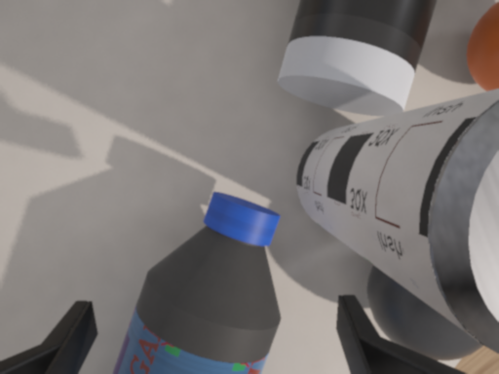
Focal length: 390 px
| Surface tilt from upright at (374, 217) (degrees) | 0 |
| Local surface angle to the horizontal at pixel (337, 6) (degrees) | 33 |
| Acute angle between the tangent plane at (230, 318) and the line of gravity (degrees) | 55 |
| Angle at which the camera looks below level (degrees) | 84 |
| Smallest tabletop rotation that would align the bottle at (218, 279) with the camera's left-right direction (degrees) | 70 |
